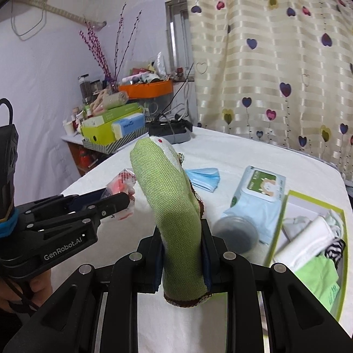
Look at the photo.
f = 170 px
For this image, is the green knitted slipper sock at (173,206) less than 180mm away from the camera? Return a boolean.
true
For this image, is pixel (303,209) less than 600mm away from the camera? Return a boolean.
true
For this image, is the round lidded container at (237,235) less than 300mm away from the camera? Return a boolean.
true
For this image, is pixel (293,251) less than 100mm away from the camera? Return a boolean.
false
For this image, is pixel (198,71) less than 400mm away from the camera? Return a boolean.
false
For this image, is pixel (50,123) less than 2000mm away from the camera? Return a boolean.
true
